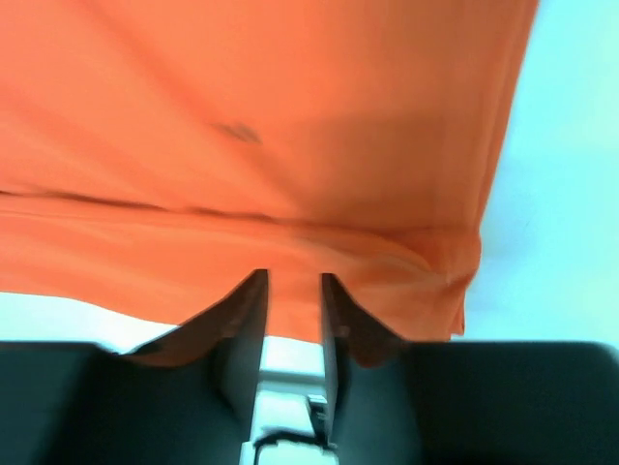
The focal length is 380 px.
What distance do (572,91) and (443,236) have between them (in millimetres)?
73

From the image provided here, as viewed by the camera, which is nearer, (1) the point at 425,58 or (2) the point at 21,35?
(1) the point at 425,58

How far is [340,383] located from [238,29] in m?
0.121

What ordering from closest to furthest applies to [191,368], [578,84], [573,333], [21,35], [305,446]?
[191,368] < [578,84] < [21,35] < [573,333] < [305,446]

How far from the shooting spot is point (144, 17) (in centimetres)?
13.4

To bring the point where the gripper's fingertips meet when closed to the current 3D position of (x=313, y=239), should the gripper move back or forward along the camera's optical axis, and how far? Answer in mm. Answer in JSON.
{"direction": "forward", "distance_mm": 41}

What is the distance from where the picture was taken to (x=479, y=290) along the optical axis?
197 mm

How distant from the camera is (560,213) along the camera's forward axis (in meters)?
0.157

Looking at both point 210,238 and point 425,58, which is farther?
point 210,238

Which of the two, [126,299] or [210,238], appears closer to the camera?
[210,238]

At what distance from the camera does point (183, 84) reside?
148mm

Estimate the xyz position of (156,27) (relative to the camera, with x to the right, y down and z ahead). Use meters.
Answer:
(-0.055, -0.076, 0.135)

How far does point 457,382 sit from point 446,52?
121 millimetres

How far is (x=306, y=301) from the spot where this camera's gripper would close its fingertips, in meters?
0.082

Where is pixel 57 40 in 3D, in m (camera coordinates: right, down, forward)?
(-0.098, -0.077, 0.145)

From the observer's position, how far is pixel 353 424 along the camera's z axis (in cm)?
6.5

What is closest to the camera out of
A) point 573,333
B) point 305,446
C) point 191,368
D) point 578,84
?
point 191,368

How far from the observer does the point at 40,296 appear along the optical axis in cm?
28.8

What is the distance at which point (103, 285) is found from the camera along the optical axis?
10.22 inches

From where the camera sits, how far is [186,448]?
6.3 centimetres

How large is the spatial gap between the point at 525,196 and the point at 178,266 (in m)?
0.187

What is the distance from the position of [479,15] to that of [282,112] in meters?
0.074

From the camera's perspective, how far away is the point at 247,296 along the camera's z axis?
114mm

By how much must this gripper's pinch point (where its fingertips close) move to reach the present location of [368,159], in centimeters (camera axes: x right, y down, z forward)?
(3.1, -4.9, 0.7)

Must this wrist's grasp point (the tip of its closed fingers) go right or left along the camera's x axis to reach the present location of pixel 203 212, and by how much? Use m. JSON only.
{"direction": "left", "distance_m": 0.048}

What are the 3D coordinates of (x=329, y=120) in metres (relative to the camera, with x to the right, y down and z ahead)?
(0.008, -0.046, 0.148)

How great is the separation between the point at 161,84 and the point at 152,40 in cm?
1.7
